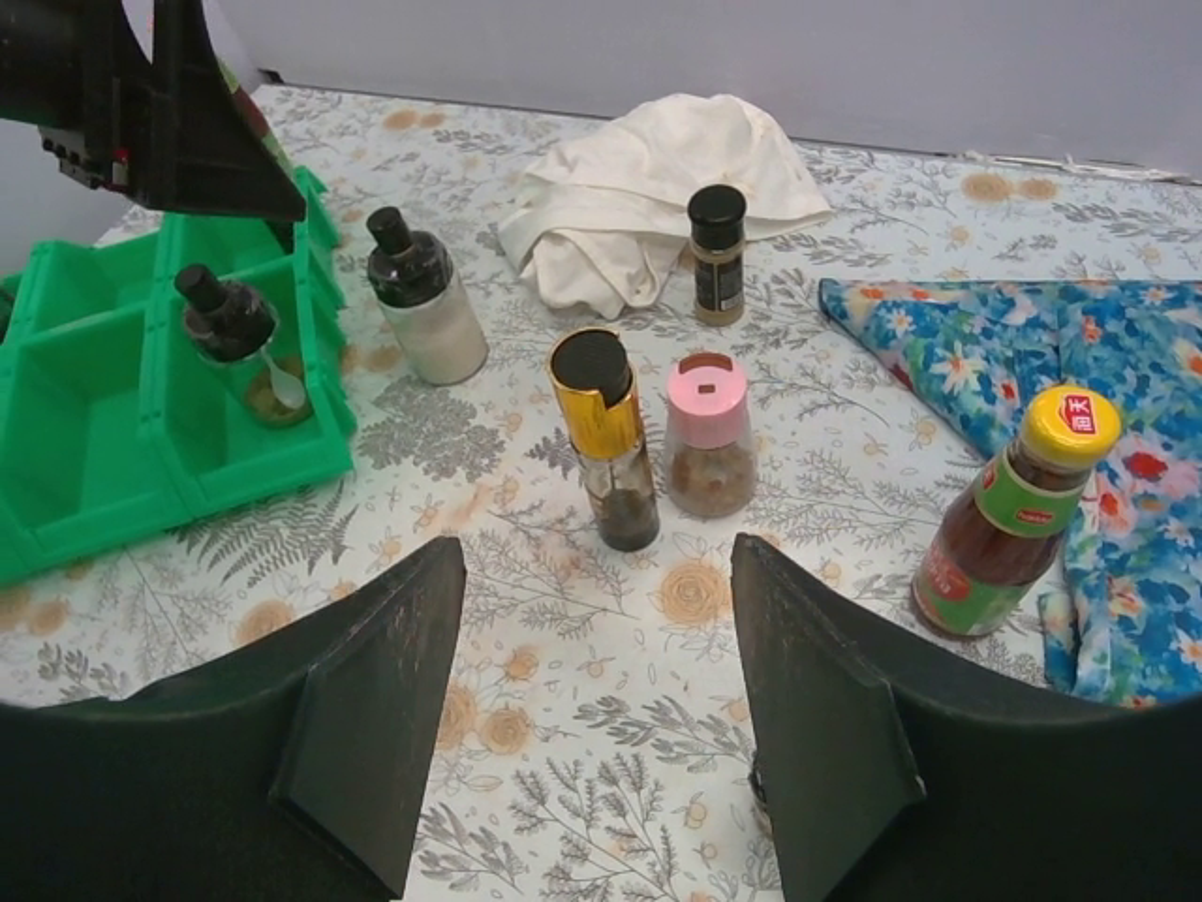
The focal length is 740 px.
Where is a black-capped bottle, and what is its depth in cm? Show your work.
Location: (416, 280)
Opposite edges: (380, 211), (463, 378)
Size in the image = √((463 - 380)² + (378 - 211)²) = 186 px
Real size ≈ 13.7 cm
Distance from the camera = focal length · real size / size in the image = 740 · 13.7 / 186 = 54.5 cm
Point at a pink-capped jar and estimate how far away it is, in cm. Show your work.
Location: (710, 446)
Opposite edges: (668, 437), (751, 432)
Size in the image = √((751 - 668)² + (437 - 432)²) = 83 px
Real size ≈ 4.9 cm
Distance from the camera = focal length · real size / size in the image = 740 · 4.9 / 83 = 43.7 cm
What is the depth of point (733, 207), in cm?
50.6
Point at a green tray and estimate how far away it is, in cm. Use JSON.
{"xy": [115, 423], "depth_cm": 61.7}
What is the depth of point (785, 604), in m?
0.106
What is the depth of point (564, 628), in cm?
46.8
